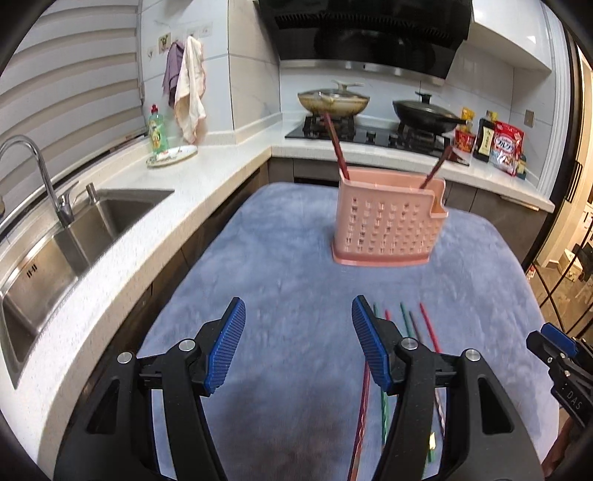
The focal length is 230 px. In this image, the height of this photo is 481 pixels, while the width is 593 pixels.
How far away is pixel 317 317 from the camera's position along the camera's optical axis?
0.977 feet

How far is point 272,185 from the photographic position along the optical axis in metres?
0.620

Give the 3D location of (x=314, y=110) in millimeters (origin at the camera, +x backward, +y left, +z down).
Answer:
(-850, -74, -549)

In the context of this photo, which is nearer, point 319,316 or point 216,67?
point 319,316

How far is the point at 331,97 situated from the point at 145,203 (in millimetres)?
752

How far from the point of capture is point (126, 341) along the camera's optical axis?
253mm

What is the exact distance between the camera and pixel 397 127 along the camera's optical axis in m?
1.076

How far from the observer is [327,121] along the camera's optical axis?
0.299 m

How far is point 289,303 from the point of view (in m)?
0.316

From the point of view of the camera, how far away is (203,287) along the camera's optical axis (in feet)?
1.098

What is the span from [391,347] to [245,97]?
3.184 ft

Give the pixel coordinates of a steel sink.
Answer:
(74, 237)

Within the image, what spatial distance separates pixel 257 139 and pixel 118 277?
2.436 feet

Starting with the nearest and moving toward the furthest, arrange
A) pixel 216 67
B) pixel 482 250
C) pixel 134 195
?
pixel 482 250
pixel 134 195
pixel 216 67

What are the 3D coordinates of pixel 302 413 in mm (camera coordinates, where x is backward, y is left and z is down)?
(-196, -6, 190)

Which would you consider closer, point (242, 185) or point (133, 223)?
point (133, 223)

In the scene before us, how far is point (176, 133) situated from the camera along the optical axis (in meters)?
0.799

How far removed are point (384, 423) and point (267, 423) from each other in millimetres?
129
